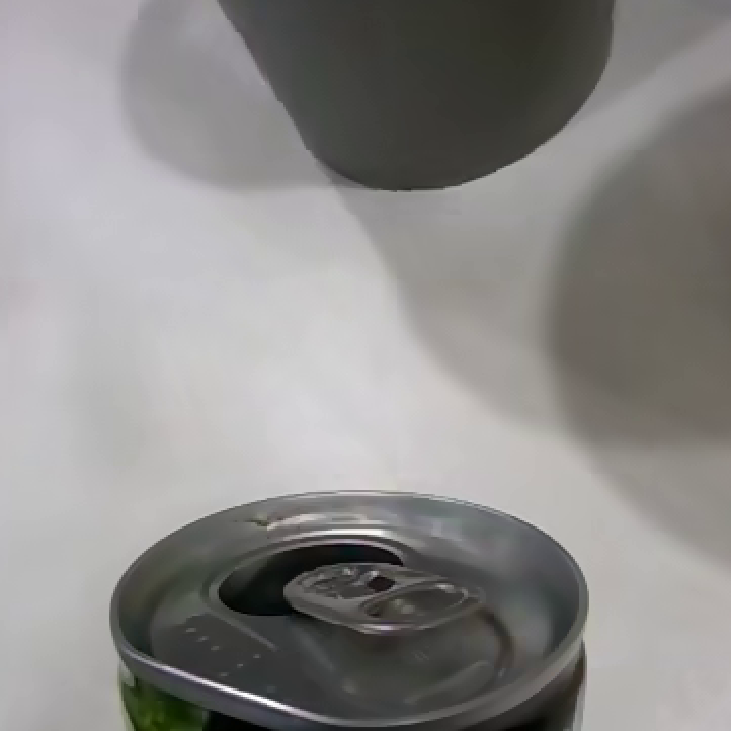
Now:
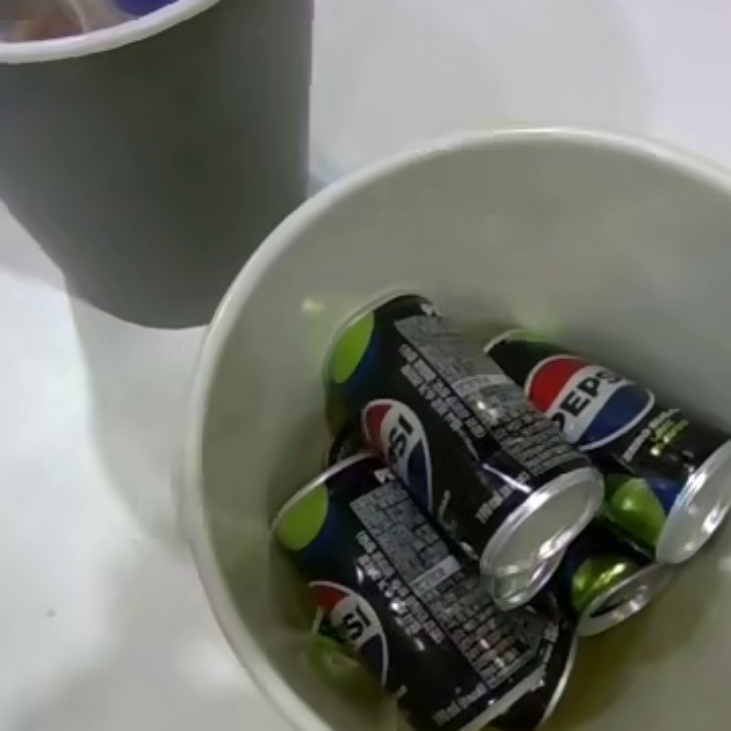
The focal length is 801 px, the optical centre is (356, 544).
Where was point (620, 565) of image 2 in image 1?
out of view
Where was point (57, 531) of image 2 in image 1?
[395, 455]
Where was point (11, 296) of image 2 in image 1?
[264, 211]
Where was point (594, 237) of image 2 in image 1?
out of view
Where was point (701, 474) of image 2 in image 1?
out of view
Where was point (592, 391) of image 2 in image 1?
out of view
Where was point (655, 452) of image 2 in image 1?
out of view
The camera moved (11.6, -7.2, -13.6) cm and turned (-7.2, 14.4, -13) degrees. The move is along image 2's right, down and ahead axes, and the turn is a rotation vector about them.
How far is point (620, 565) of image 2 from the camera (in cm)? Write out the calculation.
Match in image 1: out of view, so can't triangulate
Depth ≈ 32.9 cm
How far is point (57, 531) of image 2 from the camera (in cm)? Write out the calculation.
Match in image 1: (395, 455)
Lens distortion: small
Without the rotation = (395, 455) rotated by (7.2, -14.4, 13) degrees = (223, 337)
Disparity in y = 337 − 531 = -194 px
Pixels from centre = 337 − 544 = -207 px
Depth = (focal length × move down − pixels from centre × move ahead) / disparity = (801 × (-7.2) − (-207) × (-13.6)) / (-194) = (-5767.2 − 2815.2) / (-194) = -8582.4 / (-194) = 44.2 cm
